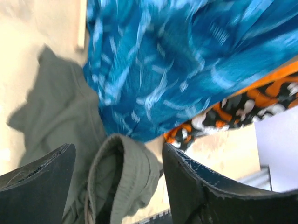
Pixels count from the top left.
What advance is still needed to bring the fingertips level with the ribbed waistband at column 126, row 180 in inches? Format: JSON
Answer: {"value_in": 1.3}
